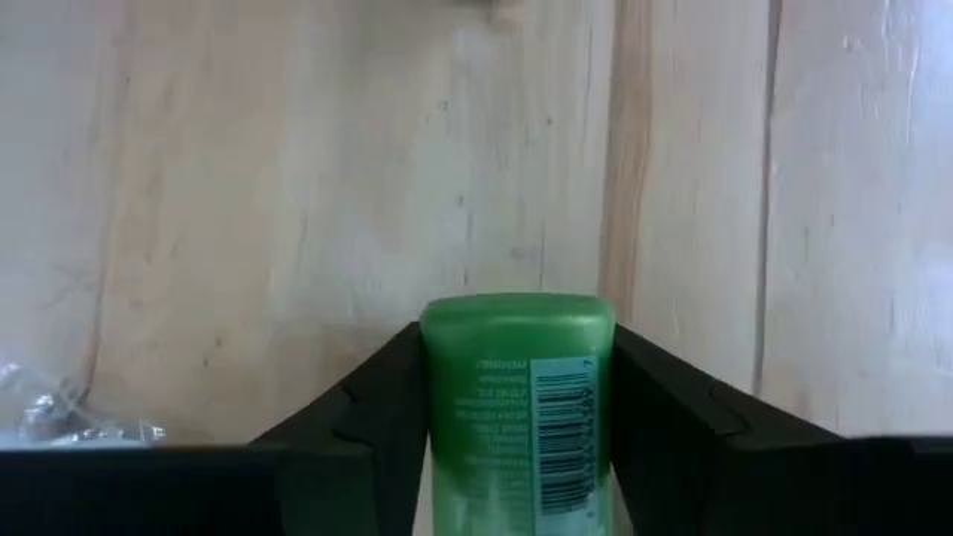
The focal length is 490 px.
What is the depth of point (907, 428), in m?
0.128
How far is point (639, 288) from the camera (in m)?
0.129
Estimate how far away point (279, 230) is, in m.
0.128
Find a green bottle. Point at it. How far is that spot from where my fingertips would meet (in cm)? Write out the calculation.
Where the fingertips would meet: at (520, 346), depth ≈ 10.9 cm
Green bottle: at (517, 344), depth ≈ 8.4 cm
Ahead = object depth − fingertip depth = 8.4 − 10.9 = -2.5 cm
Right of the fingertips ≈ -0.3 cm
Down from the fingertips ≈ -0.5 cm
Straight-line distance = √(ahead² + right² + down²) = √((-2.5)² + (-0.3)² + (-0.5)²) = 2.6 cm
